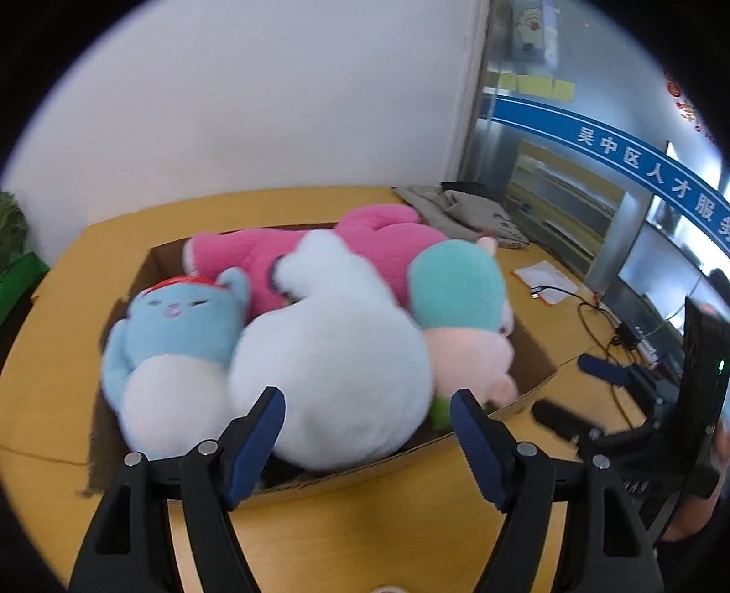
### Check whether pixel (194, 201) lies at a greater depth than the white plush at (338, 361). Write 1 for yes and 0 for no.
1

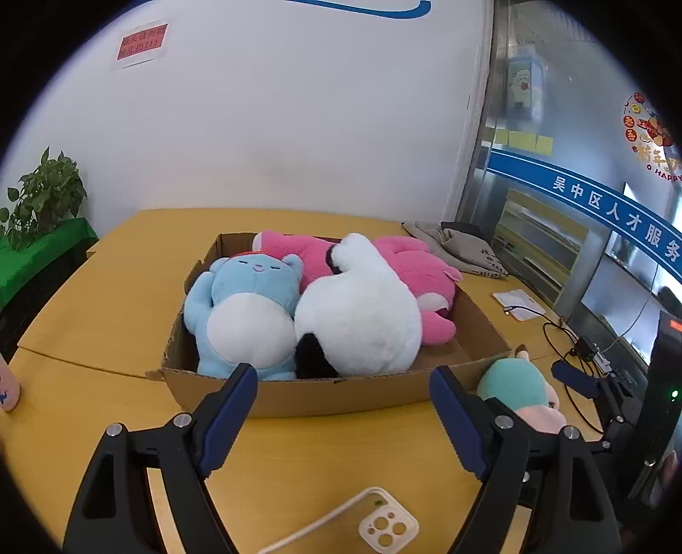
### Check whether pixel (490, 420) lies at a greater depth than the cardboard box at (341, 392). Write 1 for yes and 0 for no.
0

